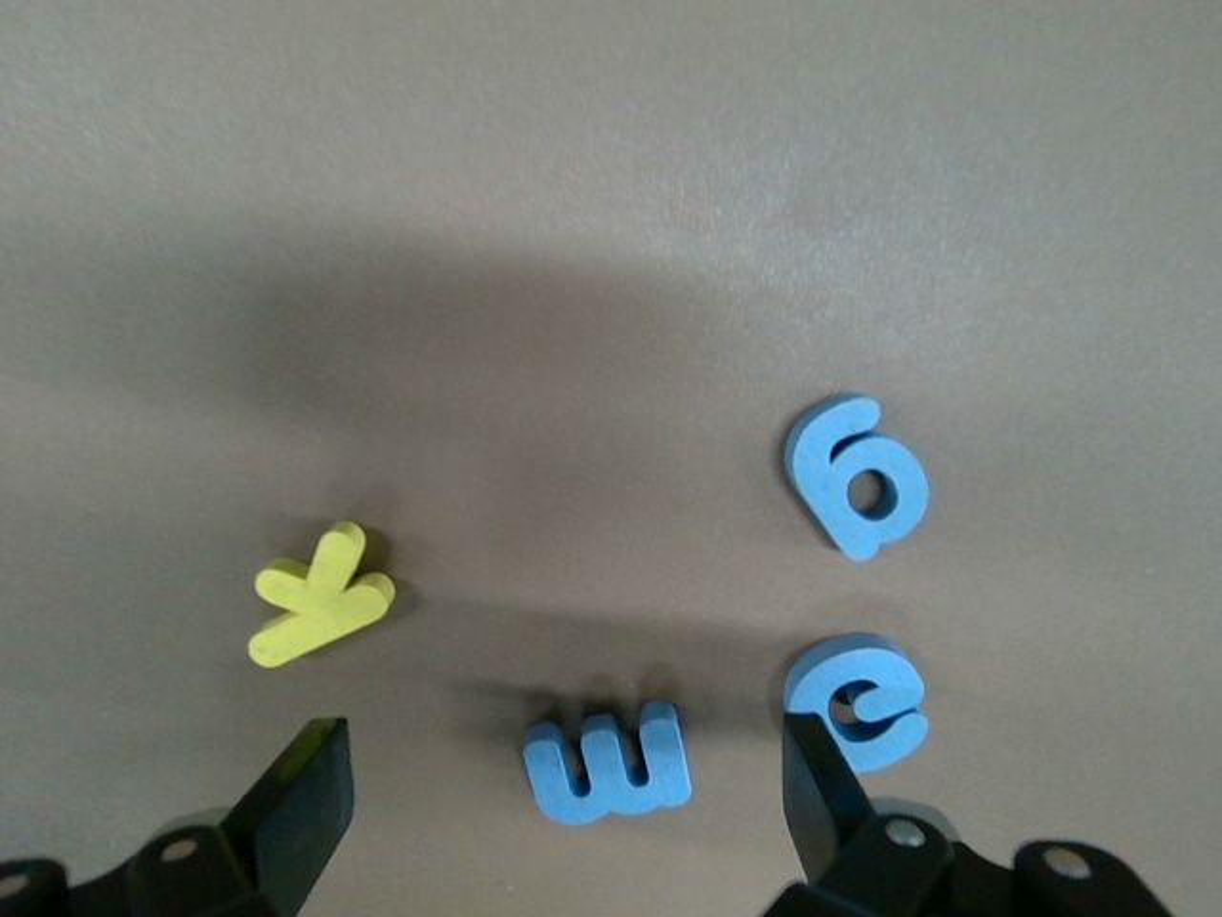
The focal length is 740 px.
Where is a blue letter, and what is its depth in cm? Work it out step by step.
Pixel: (608, 761)
Endpoints: (529, 779), (685, 750)
Apparent size = sqrt((685 - 529)^2 + (779 - 750)^2) = 159 px
Actual size ≈ 3.7 cm
Depth = focal length * actual size / apparent size = 740 * 3.7 / 159 = 17.2 cm
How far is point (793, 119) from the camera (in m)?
0.144
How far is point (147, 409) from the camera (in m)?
0.157
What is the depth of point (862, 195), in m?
0.147
